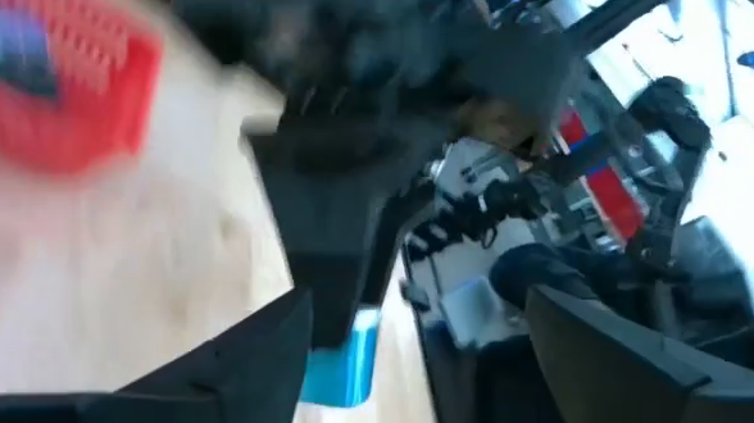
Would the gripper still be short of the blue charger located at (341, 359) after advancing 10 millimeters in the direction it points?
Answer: Yes
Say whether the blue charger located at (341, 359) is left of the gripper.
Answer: Yes
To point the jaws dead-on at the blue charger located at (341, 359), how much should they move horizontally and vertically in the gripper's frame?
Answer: 23 millimeters left / 37 millimeters down
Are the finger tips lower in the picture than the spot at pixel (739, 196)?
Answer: Yes
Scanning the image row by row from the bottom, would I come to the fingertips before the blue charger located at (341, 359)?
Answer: No
